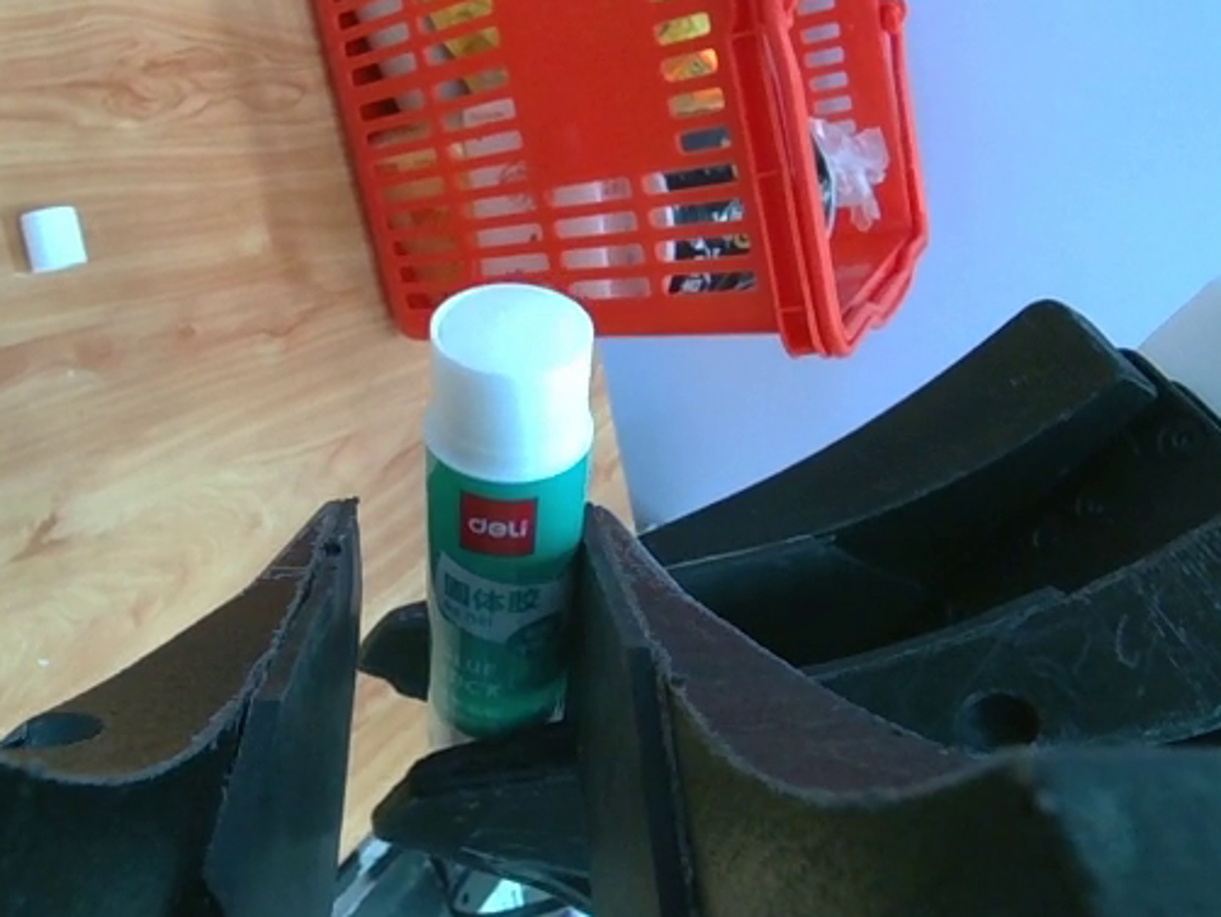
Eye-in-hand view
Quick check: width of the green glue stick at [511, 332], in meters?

~0.018 m

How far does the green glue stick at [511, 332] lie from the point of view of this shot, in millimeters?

~114 mm

